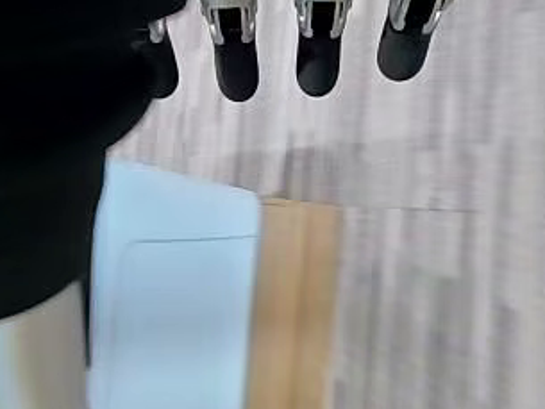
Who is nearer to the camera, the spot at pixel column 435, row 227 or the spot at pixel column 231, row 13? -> I'd say the spot at pixel column 231, row 13.
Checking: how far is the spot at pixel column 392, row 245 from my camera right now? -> Roughly 0.769 m from the viewpoint.
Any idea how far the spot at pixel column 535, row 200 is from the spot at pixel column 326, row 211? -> About 0.286 m.
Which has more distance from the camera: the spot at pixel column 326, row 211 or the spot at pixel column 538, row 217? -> The spot at pixel column 326, row 211 is further away.
